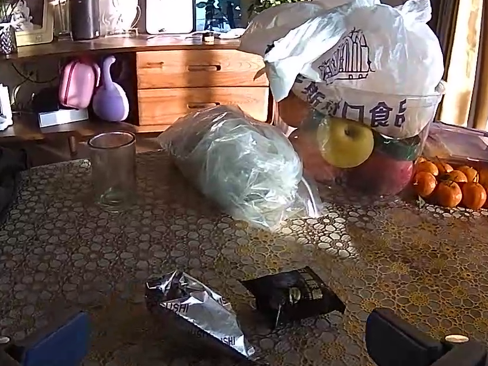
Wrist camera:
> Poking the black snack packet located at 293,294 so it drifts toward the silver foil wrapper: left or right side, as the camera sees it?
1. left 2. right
2.
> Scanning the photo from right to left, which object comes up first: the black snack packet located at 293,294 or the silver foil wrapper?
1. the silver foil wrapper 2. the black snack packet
2.
